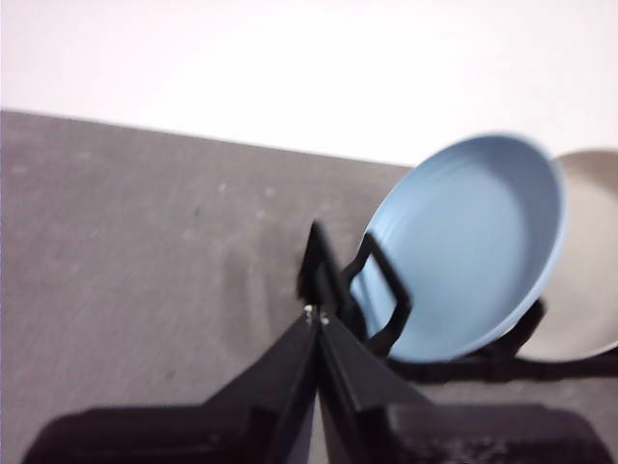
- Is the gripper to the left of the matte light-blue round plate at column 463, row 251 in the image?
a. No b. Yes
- b. Yes
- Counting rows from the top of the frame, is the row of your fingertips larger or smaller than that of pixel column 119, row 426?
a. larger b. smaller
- b. smaller
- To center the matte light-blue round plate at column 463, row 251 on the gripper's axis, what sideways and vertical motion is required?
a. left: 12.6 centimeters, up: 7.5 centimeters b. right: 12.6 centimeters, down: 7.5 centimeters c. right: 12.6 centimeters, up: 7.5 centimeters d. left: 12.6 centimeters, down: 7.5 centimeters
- b. right: 12.6 centimeters, down: 7.5 centimeters
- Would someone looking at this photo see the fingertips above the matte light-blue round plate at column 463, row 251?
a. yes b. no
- b. no
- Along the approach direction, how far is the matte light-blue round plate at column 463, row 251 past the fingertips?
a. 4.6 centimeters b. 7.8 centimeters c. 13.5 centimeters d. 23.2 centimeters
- d. 23.2 centimeters
